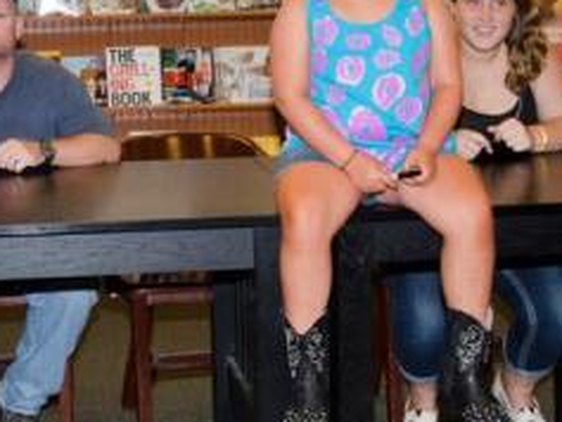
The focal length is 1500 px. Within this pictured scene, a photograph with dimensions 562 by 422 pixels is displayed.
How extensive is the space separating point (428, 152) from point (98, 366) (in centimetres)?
197

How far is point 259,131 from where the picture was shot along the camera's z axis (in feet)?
20.1

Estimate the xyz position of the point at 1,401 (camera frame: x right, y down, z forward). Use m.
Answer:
(-0.66, 0.45, 3.52)

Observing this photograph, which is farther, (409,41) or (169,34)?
(169,34)

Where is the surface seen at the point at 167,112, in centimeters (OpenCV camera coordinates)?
(-46, -40, 603)

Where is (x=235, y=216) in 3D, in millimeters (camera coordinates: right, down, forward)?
(-79, 10, 2638)

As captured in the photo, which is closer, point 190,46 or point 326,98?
point 326,98

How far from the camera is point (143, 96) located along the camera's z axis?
5.96 meters

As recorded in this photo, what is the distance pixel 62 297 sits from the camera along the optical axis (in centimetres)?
342

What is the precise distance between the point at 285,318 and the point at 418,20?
63cm

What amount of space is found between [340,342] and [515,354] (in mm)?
868

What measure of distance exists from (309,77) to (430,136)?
25 centimetres

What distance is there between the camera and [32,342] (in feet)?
11.3

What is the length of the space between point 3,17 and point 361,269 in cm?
120

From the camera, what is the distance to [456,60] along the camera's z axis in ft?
9.53

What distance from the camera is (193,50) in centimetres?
599

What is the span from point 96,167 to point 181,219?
82cm

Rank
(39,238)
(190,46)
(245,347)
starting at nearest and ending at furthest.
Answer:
(39,238), (245,347), (190,46)

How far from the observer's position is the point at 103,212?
2.70 m

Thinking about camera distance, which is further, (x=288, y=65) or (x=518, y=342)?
(x=518, y=342)

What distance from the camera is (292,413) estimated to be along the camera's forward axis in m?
2.67

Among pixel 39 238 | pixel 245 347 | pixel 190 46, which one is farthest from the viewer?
pixel 190 46

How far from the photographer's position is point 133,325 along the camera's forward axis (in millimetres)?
3563
